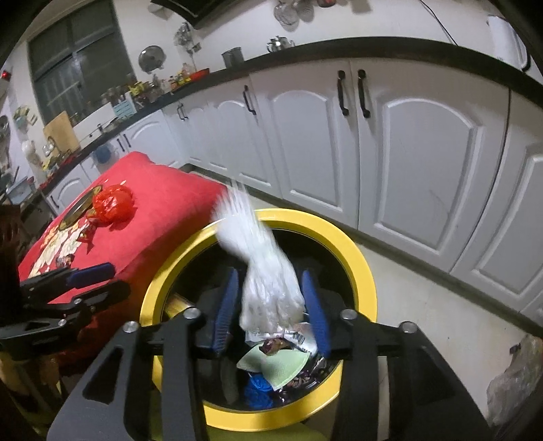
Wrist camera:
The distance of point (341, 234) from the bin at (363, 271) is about 5.4 centimeters.
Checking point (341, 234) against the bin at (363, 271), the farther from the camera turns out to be point (341, 234).
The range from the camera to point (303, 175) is 77.7 centimeters.
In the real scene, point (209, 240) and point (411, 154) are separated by 48.8 centimeters, point to point.
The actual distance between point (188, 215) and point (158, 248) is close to 6.2 centimeters.
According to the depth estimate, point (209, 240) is 29.2 centimeters from the camera.
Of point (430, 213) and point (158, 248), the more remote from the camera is point (430, 213).
